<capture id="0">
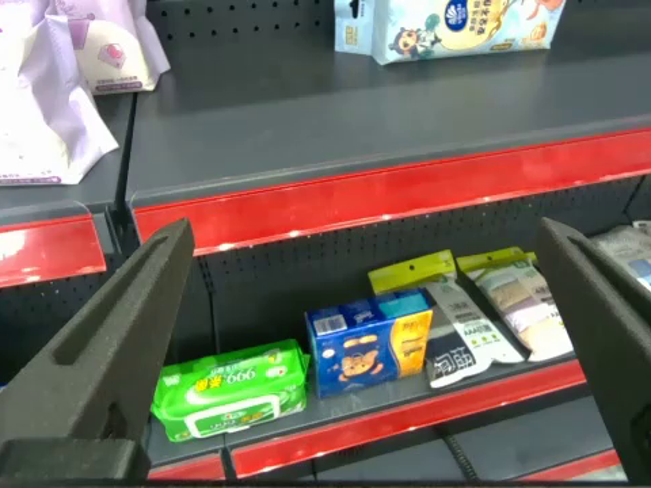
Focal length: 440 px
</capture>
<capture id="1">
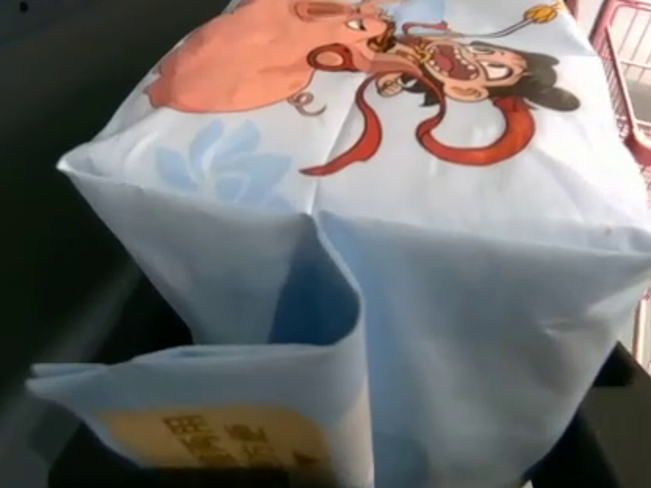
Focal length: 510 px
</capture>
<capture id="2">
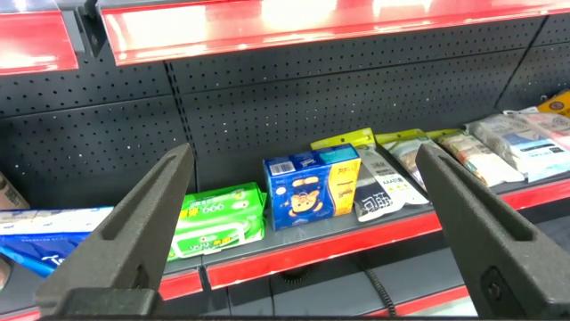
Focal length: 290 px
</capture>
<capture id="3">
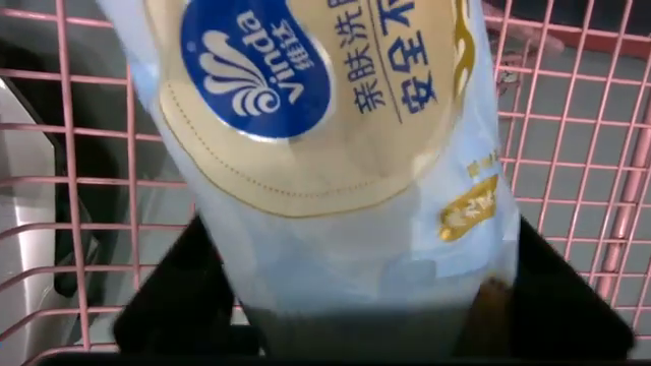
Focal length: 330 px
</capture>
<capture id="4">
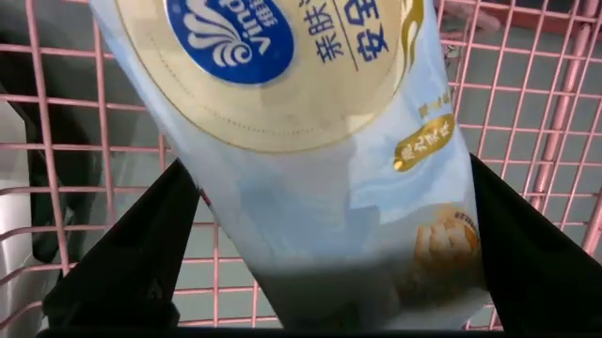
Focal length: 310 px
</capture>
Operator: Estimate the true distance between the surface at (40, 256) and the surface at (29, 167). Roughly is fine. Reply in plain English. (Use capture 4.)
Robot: Close to 18 cm.
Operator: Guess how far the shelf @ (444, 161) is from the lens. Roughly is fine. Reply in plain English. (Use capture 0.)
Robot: Estimated at 34 cm.
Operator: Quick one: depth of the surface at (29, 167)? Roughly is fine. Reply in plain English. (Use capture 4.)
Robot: It's 53 cm away.
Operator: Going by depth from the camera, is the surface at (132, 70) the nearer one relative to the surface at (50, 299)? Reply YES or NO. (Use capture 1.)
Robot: NO.
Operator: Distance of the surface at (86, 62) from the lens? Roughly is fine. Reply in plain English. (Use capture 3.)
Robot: It's 68 cm away.
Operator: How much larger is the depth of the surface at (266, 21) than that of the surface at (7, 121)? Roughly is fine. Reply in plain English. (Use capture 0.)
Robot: By about 24 cm.
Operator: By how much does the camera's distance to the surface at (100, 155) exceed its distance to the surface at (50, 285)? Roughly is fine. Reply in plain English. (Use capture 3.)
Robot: Around 16 cm, I think.
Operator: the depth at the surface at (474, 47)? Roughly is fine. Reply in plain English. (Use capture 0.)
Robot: The surface at (474, 47) sits about 48 cm away.
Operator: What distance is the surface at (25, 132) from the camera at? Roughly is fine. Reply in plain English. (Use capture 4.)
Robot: The depth is 52 cm.
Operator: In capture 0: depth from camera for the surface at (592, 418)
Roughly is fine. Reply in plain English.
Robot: That's 98 cm.
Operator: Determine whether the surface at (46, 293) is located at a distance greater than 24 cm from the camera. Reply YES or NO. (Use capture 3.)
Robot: YES.
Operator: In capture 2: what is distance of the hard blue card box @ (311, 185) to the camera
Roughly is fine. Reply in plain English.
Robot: The camera is 49 cm from the hard blue card box @ (311, 185).
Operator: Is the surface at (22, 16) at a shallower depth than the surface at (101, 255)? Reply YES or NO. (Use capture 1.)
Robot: NO.
